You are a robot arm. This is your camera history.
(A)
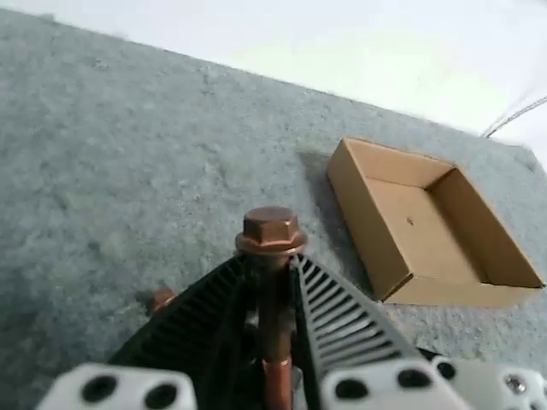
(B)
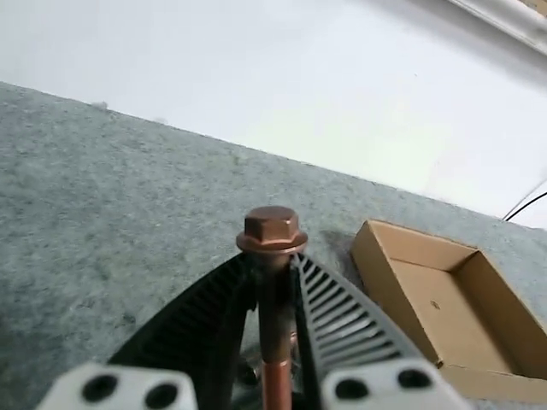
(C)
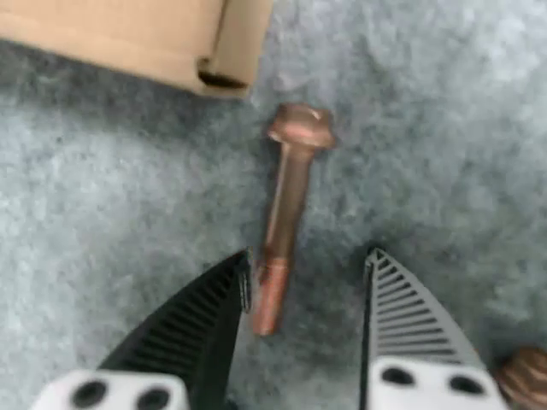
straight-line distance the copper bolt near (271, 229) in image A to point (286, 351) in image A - 4.3 cm
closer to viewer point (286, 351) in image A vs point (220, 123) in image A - point (286, 351) in image A
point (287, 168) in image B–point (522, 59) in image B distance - 35.1 cm
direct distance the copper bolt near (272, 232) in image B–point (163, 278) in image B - 17.2 cm
